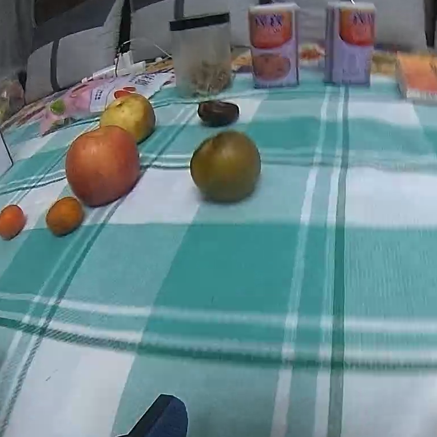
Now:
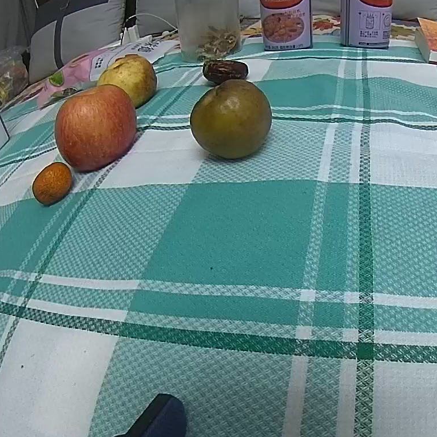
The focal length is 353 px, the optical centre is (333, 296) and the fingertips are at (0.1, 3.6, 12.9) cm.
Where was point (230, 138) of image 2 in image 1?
[225, 184]
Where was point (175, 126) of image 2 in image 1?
[175, 166]
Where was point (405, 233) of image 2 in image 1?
[373, 265]
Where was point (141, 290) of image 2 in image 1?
[153, 316]
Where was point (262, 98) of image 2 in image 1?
[253, 147]
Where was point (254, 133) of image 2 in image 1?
[246, 179]
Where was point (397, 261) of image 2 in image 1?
[365, 290]
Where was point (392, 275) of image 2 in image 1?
[360, 302]
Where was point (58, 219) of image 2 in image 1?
[72, 250]
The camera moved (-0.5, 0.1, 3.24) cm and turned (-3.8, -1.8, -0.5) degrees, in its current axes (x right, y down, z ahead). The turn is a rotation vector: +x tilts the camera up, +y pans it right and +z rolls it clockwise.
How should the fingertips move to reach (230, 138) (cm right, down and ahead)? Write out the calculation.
In image 1: (225, 184)
Lens distortion: too large to triangulate
Depth ~ 17.7 cm
Right of the camera ~ -5.7 cm
Down from the camera ~ -8.8 cm
From the fingertips = (right, down, depth) - fingertips = (-5.7, -8.8, 17.7) - (0.1, 3.6, 12.9) = (-5.8, -12.4, 4.8) cm
Between the fingers? no
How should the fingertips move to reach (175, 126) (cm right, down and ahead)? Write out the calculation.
In image 1: (175, 166)
Lens distortion: too large to triangulate
Depth ~ 23.4 cm
Right of the camera ~ -12.4 cm
Down from the camera ~ -13.3 cm
From the fingertips = (right, down, depth) - fingertips = (-12.4, -13.3, 23.4) - (0.1, 3.6, 12.9) = (-12.5, -16.9, 10.5) cm
Between the fingers? no
